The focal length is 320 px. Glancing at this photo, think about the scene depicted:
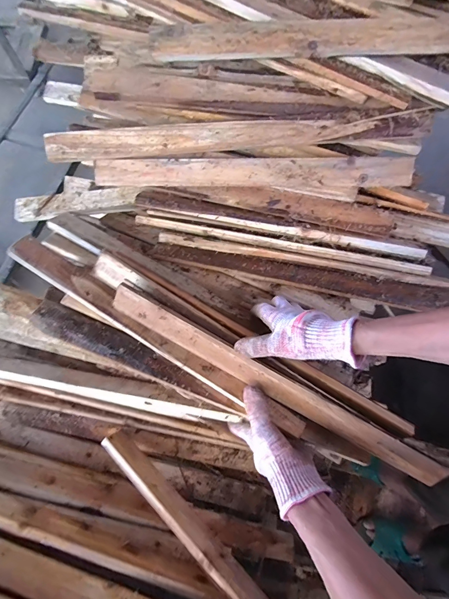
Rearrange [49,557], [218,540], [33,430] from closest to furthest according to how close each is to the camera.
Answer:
[49,557] → [218,540] → [33,430]

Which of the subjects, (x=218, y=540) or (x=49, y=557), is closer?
(x=49, y=557)

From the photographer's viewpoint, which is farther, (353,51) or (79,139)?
(79,139)

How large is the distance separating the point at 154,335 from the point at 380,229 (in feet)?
1.30

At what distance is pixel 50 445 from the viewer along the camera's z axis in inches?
20.93

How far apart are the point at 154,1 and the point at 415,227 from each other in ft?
1.82

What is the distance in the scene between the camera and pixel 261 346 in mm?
412

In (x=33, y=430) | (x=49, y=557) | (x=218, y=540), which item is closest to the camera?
(x=49, y=557)

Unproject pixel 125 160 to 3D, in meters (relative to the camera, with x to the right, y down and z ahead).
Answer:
(-0.160, -0.225, 0.518)

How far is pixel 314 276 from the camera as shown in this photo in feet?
1.72

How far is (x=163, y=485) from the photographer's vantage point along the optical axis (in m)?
0.49

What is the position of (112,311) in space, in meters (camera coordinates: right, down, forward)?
(-0.161, 0.017, 0.461)

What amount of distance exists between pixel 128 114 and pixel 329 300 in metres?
0.46

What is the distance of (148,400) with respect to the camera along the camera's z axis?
1.595ft

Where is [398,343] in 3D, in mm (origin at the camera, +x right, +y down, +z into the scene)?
(188, 47, 345)

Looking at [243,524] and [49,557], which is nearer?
[49,557]

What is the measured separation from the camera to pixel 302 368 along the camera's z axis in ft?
1.48

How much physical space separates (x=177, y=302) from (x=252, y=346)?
0.410 ft

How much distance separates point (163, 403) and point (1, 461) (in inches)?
11.20

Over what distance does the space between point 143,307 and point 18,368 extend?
0.24 m

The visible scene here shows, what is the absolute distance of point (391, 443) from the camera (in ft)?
1.37

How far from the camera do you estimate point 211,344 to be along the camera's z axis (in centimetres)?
43.3

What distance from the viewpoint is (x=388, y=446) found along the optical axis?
1.380 feet
